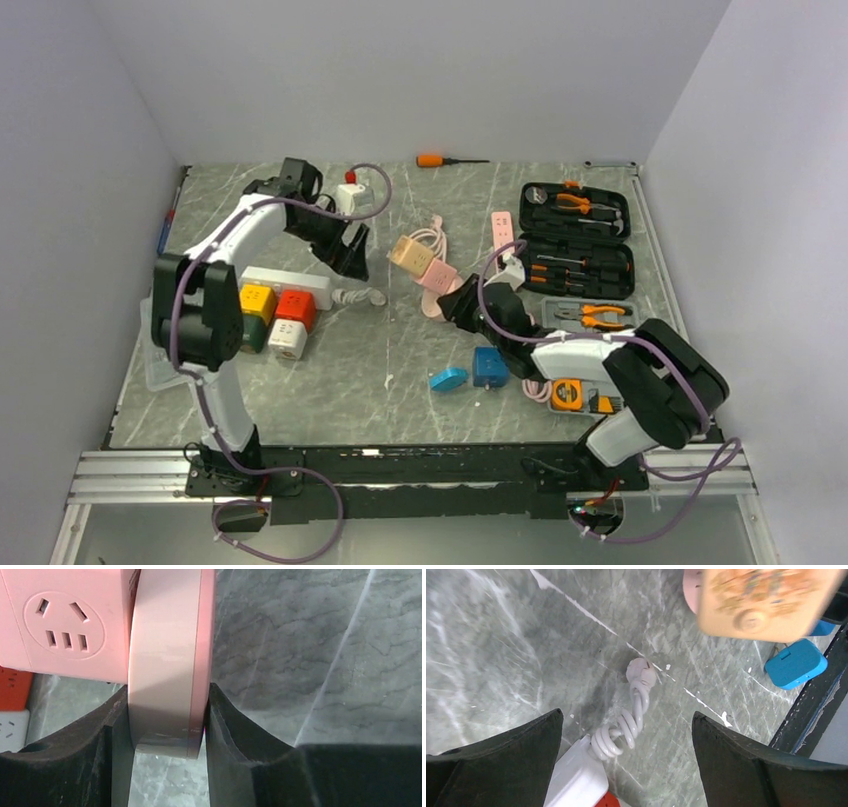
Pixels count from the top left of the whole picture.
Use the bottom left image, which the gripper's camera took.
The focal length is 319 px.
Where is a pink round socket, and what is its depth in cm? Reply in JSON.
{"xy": [172, 643], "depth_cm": 11.1}
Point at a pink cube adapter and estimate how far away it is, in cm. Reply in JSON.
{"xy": [58, 592], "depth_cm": 10.9}
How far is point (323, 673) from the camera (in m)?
0.167
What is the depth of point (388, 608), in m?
0.150
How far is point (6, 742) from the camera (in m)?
0.353
